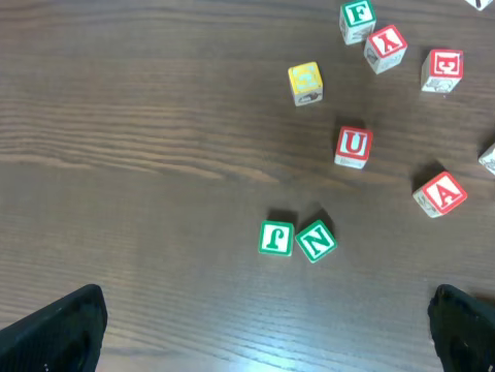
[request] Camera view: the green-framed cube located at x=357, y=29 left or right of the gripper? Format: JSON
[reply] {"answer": "right"}
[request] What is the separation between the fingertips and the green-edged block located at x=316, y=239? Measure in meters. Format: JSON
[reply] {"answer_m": 0.219}
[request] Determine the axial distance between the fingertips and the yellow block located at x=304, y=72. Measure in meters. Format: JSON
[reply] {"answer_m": 0.289}
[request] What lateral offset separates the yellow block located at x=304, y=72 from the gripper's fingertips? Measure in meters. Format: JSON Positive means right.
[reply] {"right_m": 0.042}
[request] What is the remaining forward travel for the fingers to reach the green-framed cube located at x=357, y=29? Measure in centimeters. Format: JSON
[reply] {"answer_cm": 32.0}
